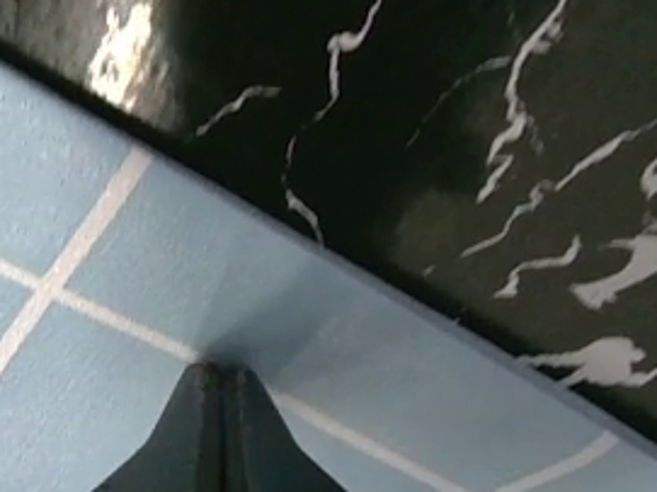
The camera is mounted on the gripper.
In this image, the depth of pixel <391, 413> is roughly 0.152 m.
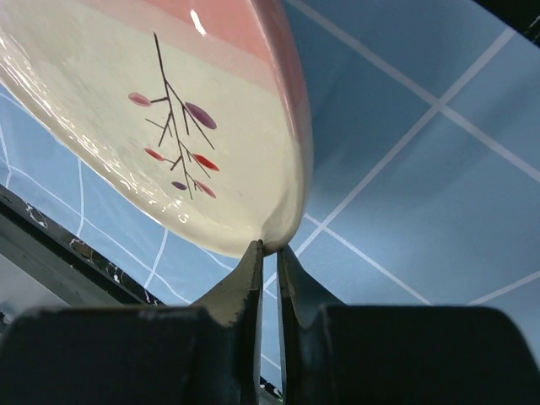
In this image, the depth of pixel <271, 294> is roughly 0.235 m.
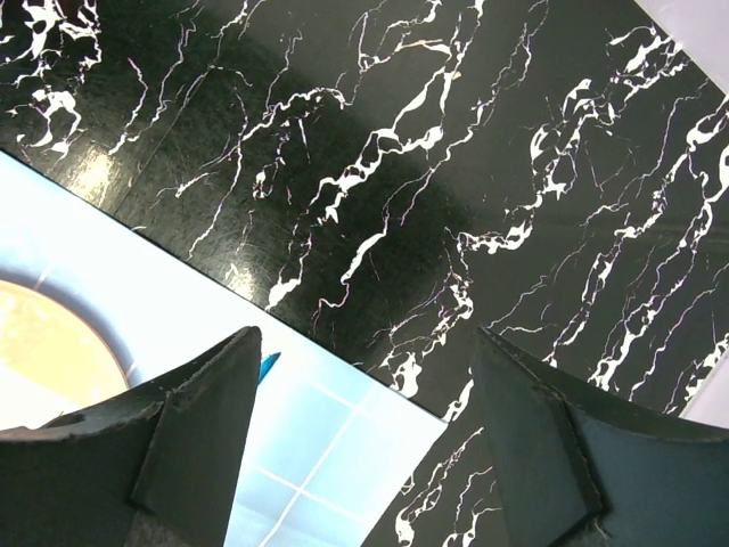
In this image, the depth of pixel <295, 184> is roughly 0.326 m.
